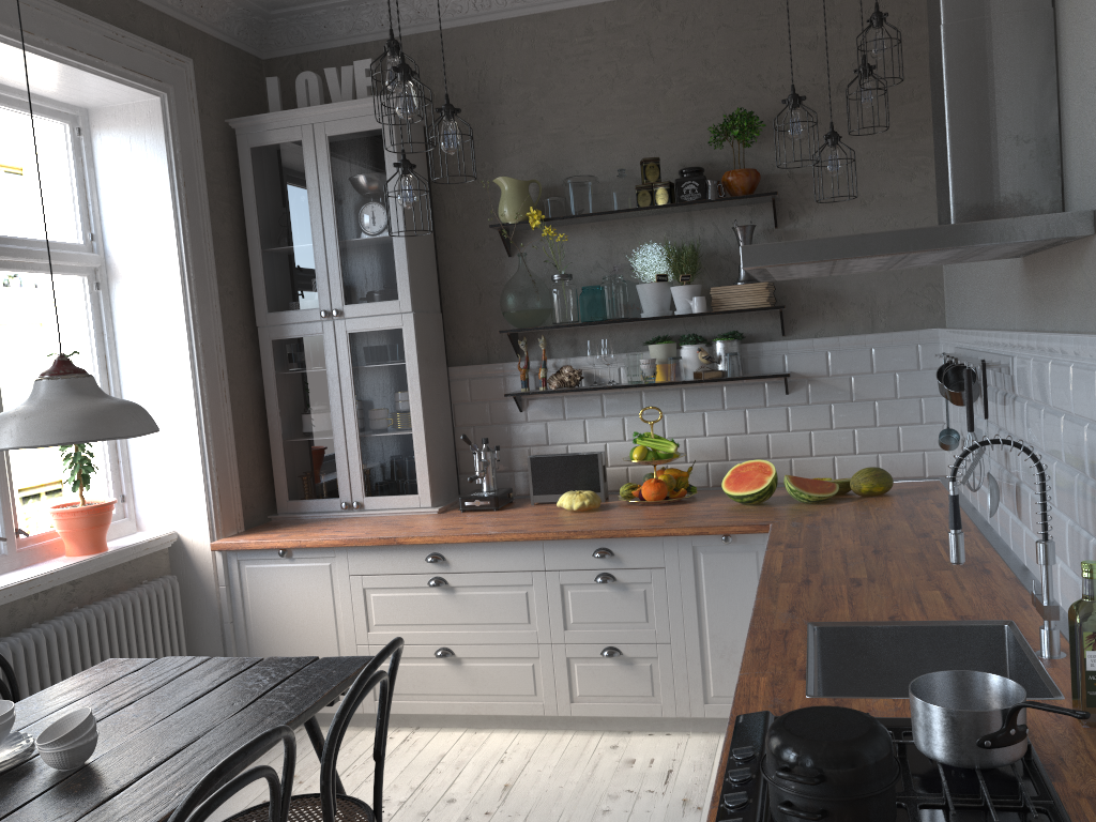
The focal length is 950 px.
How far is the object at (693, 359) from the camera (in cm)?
438.0
